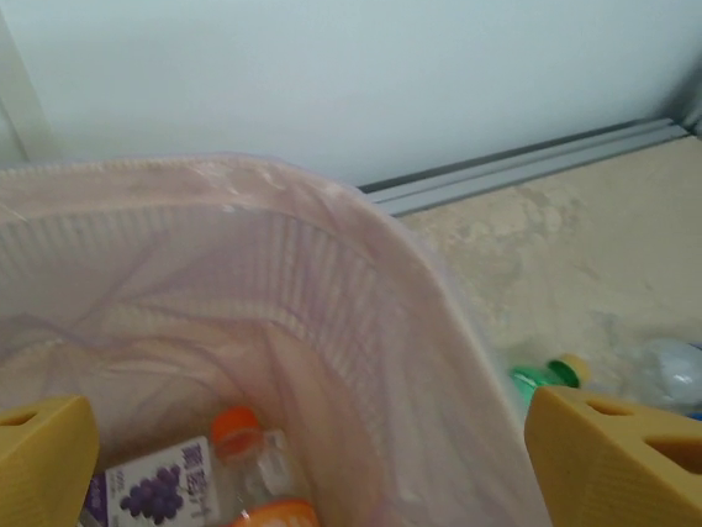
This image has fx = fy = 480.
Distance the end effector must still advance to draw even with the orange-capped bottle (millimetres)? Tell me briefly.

Looks like 132 millimetres.

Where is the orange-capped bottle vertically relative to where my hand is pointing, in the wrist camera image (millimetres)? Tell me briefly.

Around 196 millimetres down, I think.

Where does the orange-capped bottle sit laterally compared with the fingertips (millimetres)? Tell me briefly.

For the orange-capped bottle: 32 millimetres to the left.

